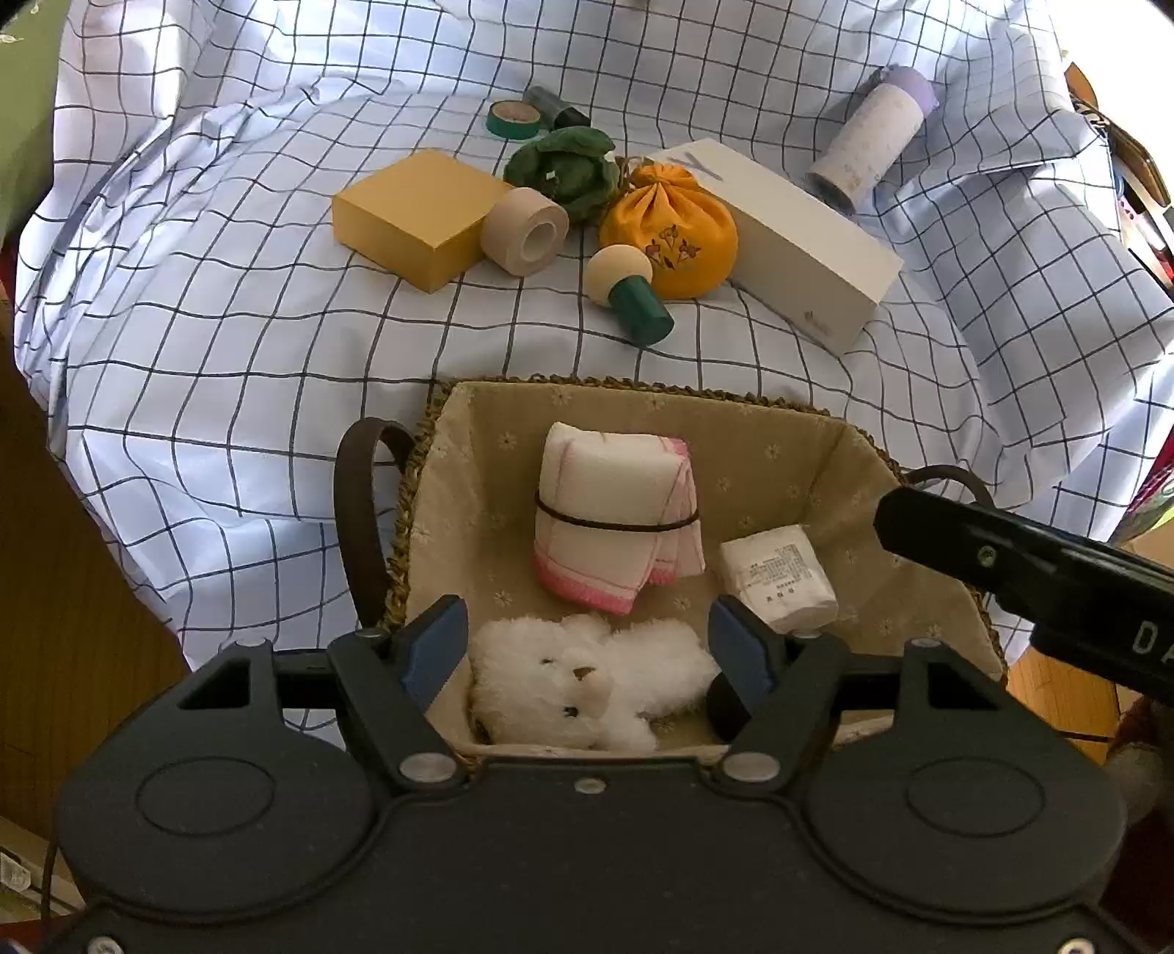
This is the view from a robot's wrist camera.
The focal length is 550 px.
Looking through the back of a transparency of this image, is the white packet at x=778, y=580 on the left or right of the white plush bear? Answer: left
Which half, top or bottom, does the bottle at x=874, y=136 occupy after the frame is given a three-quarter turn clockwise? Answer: top
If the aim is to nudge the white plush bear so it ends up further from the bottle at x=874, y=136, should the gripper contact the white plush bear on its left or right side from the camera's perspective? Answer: right
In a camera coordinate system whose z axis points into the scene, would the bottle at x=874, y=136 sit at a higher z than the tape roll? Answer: yes
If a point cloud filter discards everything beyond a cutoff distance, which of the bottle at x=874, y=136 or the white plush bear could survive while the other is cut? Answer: the white plush bear
